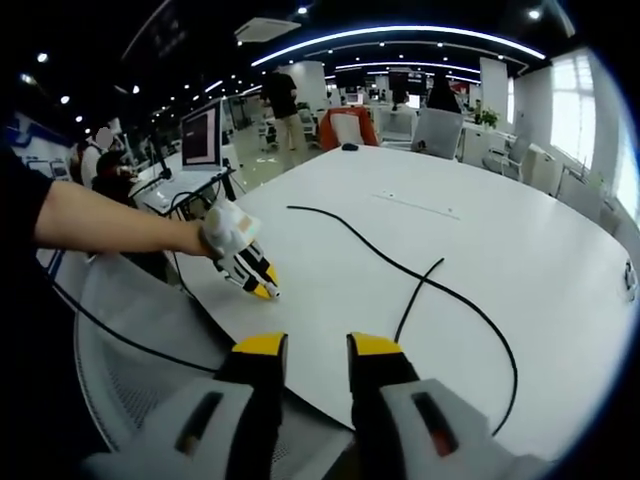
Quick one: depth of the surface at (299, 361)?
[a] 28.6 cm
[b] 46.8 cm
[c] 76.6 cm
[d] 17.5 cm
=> a
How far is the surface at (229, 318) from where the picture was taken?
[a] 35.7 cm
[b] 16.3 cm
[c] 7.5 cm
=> a
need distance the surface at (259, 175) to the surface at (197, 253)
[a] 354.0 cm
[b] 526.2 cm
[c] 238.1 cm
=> a
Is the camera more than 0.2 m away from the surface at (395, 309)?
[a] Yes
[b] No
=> a
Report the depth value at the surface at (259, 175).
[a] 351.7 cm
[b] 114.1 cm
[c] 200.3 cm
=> a
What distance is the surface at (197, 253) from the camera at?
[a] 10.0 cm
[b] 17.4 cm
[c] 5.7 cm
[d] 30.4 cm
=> d
